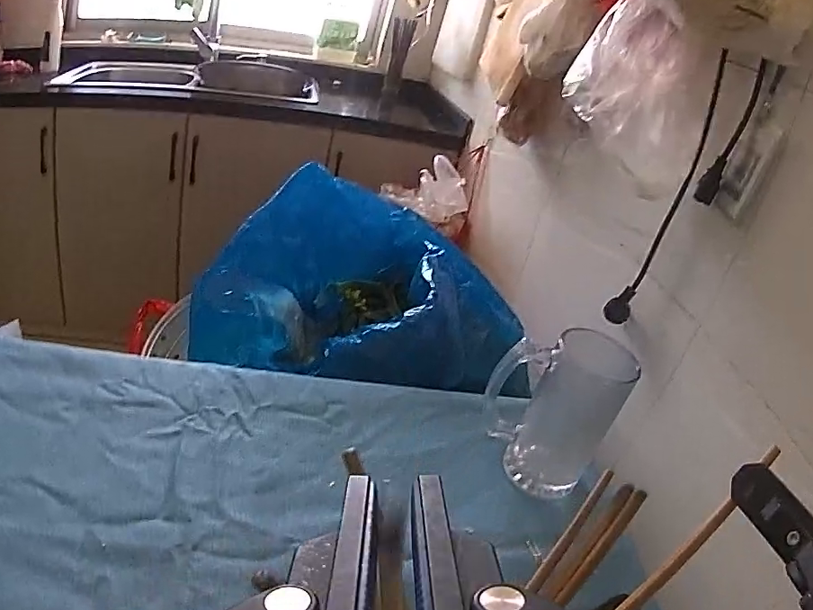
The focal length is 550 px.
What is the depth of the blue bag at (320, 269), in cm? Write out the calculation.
Physical span: about 39.6 cm
Opposite edges: (217, 257), (496, 291)
Span in the image = sqrt((496 - 217)^2 + (291 - 257)^2) = 281 px
Distance from the camera = focal length * physical span / span in the image = 550 * 39.6 / 281 = 77.5 cm
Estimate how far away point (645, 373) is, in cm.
65.5
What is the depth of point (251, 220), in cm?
69.3
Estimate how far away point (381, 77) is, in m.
1.712
